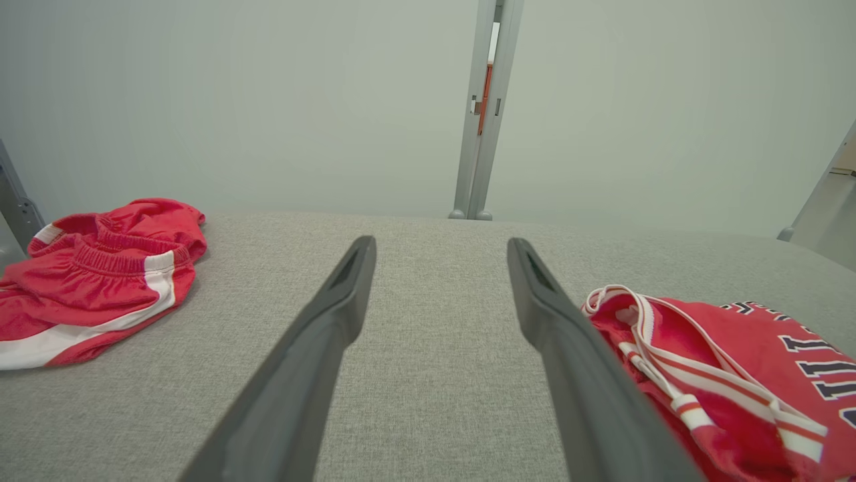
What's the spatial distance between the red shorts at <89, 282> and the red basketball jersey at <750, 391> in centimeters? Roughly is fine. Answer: Just about 43 cm.
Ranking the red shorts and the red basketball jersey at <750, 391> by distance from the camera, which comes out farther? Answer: The red shorts is more distant.
